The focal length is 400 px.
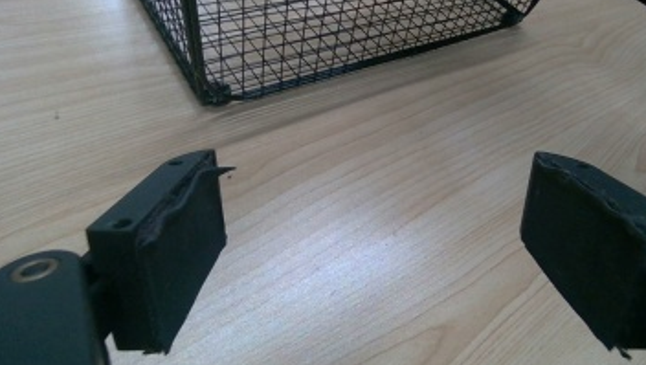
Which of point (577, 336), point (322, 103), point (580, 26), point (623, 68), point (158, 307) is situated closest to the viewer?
point (158, 307)

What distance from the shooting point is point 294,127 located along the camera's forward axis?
0.844 ft

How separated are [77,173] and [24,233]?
0.038m

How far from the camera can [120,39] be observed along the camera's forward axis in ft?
0.926

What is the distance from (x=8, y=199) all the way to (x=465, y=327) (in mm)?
233

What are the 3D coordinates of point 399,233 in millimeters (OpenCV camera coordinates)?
(43, 29, 221)

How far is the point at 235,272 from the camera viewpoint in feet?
0.643

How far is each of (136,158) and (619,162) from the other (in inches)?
12.94

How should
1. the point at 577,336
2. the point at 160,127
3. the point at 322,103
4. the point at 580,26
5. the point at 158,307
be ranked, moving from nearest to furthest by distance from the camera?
the point at 158,307, the point at 577,336, the point at 160,127, the point at 322,103, the point at 580,26

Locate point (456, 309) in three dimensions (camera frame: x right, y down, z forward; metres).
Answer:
(0.068, 0.065, 0.199)

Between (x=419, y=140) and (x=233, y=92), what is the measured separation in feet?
0.418

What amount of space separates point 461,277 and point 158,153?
0.182 m

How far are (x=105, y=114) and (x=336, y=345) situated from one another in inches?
7.35

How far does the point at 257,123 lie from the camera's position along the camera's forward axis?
255 mm

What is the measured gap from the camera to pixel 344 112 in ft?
0.892

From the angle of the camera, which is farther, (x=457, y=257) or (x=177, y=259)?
(x=457, y=257)

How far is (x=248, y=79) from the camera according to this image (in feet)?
0.904

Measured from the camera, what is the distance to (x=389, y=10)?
1.172 feet

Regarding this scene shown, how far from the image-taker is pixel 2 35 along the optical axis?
26.9cm

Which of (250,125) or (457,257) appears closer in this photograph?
(457,257)

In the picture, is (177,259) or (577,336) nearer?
(177,259)

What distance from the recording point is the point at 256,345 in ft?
0.583

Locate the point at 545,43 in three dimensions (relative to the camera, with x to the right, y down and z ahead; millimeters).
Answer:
(215, -134, 367)
